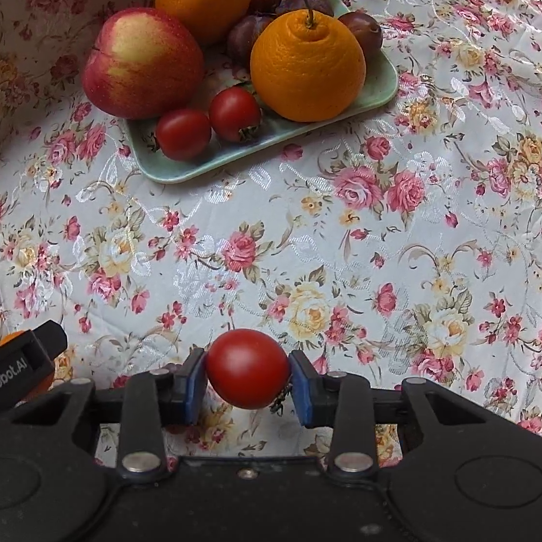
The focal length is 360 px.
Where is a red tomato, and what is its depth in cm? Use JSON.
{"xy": [247, 369], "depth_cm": 11.6}
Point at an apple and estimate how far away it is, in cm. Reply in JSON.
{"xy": [143, 63], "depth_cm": 16.3}
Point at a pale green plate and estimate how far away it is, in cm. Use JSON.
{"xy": [162, 170], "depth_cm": 21.5}
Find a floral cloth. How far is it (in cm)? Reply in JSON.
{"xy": [289, 252], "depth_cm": 20.4}
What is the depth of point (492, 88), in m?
0.20
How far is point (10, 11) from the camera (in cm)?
15.7
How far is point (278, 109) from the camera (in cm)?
19.2
